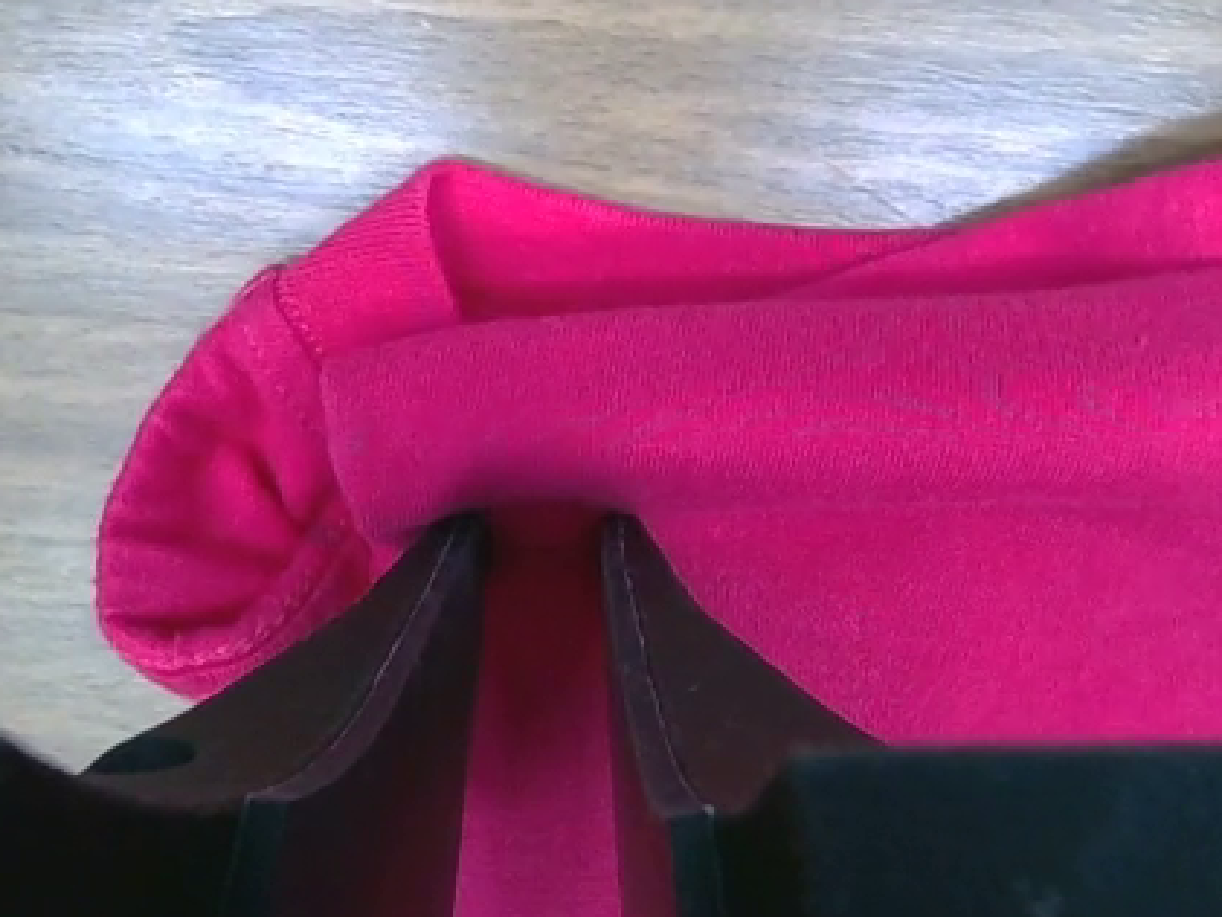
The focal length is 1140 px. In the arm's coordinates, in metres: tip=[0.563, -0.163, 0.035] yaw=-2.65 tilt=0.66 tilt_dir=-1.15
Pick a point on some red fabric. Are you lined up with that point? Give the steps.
Red fabric: pixel (1136, 459)
Going straight down, the gripper lands at: (536, 543)
Offset right in the picture ≈ 0.075 m
Offset up in the picture ≈ 0.012 m
Picture right, in the arm's axes = (cos(yaw), sin(yaw)) = (cos(-2.65), sin(-2.65)) = (-0.882, -0.472)
Picture up, in the arm's axes = (-sin(yaw), cos(yaw)) = (0.472, -0.882)
Move = offset right × picture right + offset up × picture up = 0.075 × (-0.882, -0.472) + 0.012 × (0.472, -0.882) = (-0.060, -0.046) m
New position = tip + move = (0.563, -0.163) + (-0.060, -0.046) = (0.503, -0.209) m
Length of the move = √((-0.060)² + (-0.046)²) = 0.076 m
Lined up (within 0.02 m)? 0.076 ≥ 0.02, so no
